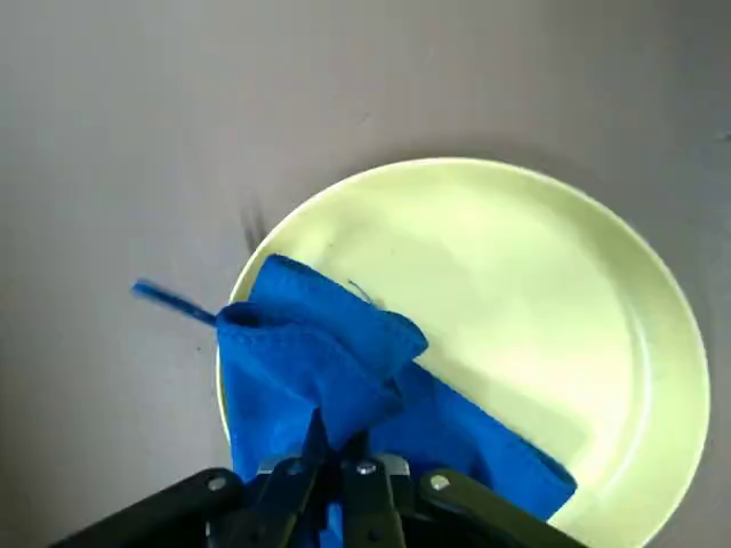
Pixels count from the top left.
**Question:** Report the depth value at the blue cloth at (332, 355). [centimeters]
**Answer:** 14.0 centimeters

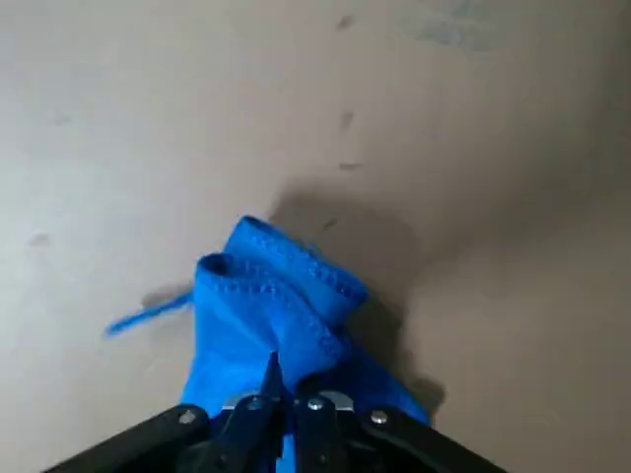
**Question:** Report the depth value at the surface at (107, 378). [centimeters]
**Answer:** 20.3 centimeters

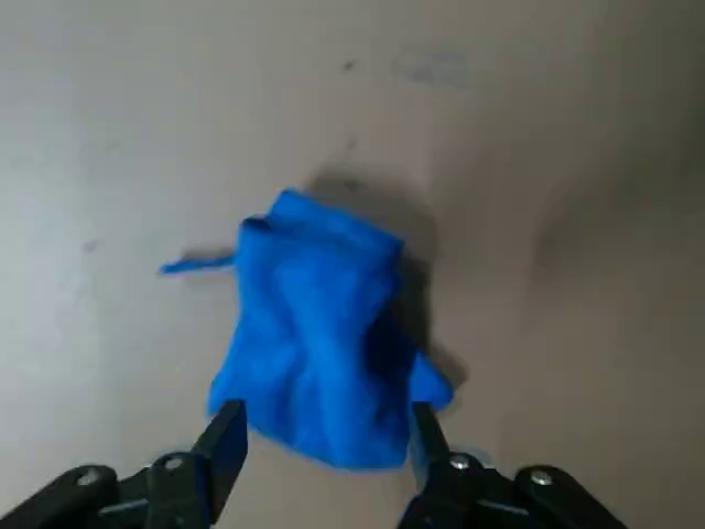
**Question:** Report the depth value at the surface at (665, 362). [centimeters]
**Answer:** 24.8 centimeters

